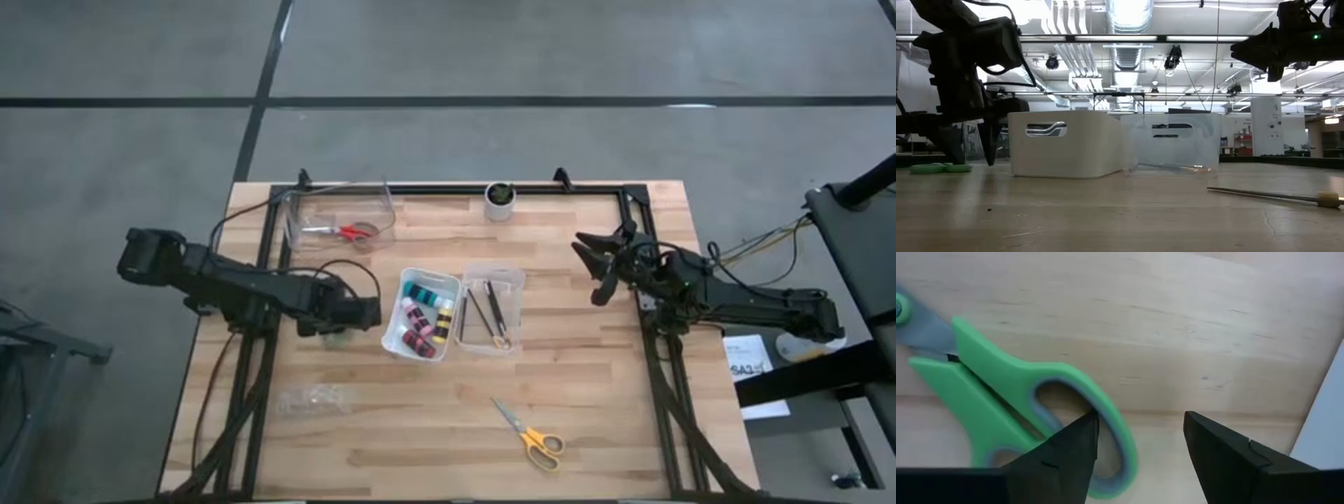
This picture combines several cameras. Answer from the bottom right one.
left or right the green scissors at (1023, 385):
left
